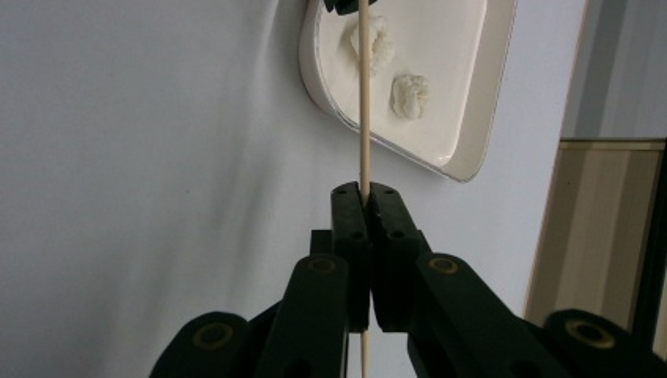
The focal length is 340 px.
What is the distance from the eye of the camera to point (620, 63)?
38.18 inches

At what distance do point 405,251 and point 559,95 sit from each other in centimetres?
40.4

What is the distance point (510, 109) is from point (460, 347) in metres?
0.283

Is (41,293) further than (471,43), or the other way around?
(471,43)

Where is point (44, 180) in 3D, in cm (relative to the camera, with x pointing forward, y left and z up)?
(8.3, 7.0, 0.2)

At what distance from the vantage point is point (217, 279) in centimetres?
11.8

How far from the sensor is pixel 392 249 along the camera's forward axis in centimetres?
7.4

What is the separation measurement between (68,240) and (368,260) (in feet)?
0.253

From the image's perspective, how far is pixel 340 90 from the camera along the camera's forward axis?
0.145m

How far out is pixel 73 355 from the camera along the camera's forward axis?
0.298 ft

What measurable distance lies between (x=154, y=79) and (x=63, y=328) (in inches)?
2.80

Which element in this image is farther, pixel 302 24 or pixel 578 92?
pixel 578 92

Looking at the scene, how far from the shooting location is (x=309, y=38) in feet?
0.382

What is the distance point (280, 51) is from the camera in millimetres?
126

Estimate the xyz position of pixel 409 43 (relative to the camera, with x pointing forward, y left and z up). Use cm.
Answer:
(17.6, -4.0, 7.5)

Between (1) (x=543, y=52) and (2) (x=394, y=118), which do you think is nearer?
(2) (x=394, y=118)

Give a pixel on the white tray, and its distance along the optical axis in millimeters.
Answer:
(463,118), 223 millimeters

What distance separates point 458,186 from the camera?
238mm
